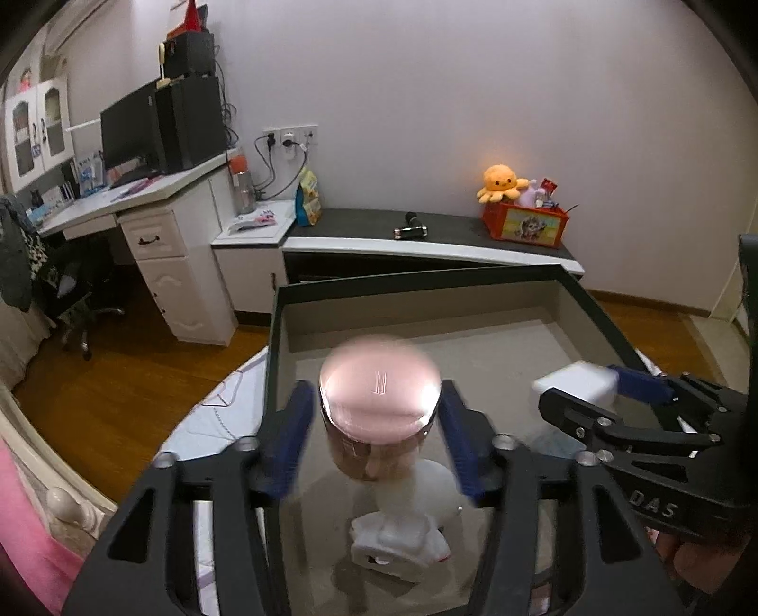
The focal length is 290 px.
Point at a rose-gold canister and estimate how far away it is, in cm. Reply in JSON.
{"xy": [380, 388], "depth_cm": 9.3}
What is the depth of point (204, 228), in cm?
93.3
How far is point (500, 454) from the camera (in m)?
0.07
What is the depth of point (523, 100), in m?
0.84
